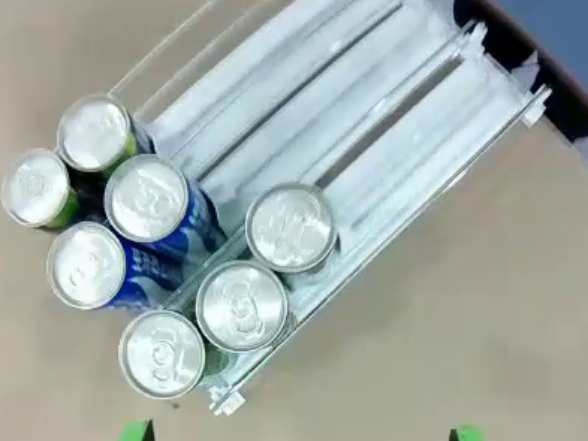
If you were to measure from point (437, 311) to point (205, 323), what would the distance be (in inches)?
8.38

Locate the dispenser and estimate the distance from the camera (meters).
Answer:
(338, 65), 0.461 meters

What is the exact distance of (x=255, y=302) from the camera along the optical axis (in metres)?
0.296

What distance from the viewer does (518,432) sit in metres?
0.403

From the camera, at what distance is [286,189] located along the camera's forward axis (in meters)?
0.309

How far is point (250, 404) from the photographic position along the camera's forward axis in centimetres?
42.4

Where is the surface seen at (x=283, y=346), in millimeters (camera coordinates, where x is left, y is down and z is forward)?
(9, 102, 429)

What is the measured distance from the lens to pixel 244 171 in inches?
17.72

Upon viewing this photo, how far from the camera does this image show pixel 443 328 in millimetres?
424

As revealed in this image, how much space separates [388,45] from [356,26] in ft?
0.111

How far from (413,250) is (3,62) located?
0.453 meters

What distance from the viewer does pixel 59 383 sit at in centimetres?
43.7

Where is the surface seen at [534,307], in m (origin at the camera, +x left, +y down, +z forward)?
(-0.204, 0.069, 0.421)

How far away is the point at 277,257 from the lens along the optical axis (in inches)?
11.85

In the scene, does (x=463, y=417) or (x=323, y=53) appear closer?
(x=463, y=417)

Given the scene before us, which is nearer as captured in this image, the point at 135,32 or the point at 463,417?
the point at 463,417

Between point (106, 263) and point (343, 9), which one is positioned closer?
point (106, 263)

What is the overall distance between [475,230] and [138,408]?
0.324 meters
